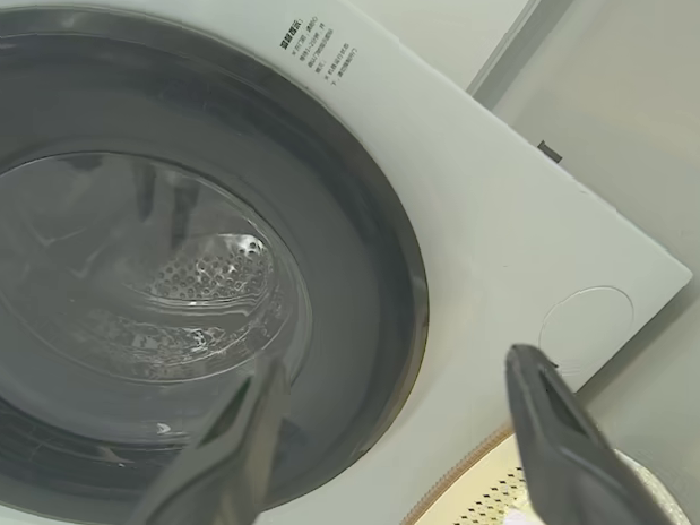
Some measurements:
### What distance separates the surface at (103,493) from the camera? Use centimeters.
53.4 centimeters.

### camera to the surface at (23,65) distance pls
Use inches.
13.1 inches.

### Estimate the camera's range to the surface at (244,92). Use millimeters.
352 millimeters.

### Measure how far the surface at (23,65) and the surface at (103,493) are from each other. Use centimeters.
38.6 centimeters.

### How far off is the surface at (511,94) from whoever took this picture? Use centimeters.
109.9 centimeters.

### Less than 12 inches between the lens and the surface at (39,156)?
No.

